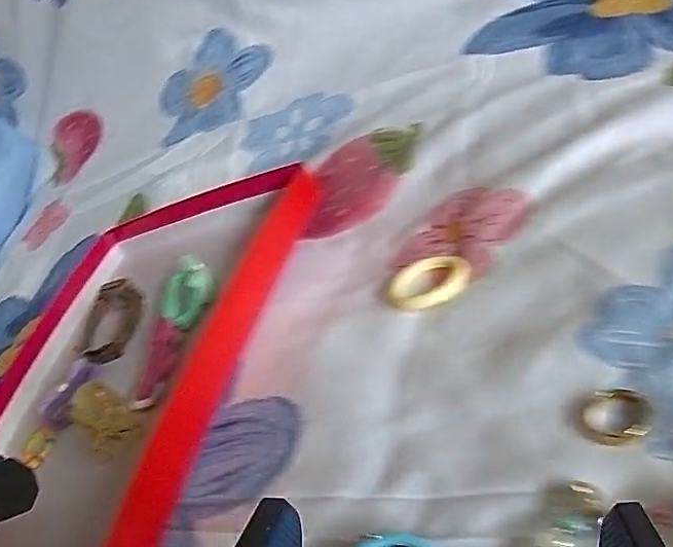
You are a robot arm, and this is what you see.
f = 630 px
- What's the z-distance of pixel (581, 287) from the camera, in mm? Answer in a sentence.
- In camera coordinates, pixel (581, 287) has a depth of 263 millimetres.
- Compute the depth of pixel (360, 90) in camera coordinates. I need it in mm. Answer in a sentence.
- Pixel (360, 90) lies at roughly 545 millimetres from the camera.
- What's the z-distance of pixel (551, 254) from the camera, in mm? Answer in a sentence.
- Pixel (551, 254) lies at roughly 289 millimetres from the camera.
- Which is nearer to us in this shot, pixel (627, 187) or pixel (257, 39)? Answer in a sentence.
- Comparing pixel (627, 187) and pixel (257, 39), the smaller distance from the camera belongs to pixel (627, 187).
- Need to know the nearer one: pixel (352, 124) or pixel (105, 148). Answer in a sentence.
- Comparing how far pixel (352, 124) and pixel (105, 148) are from the camera, the nearer is pixel (352, 124).
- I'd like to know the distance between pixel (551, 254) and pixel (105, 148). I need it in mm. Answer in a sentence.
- distance from pixel (551, 254) to pixel (105, 148) is roughly 619 millimetres
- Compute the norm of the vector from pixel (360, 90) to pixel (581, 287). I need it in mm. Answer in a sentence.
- Pixel (360, 90) and pixel (581, 287) are 339 millimetres apart.
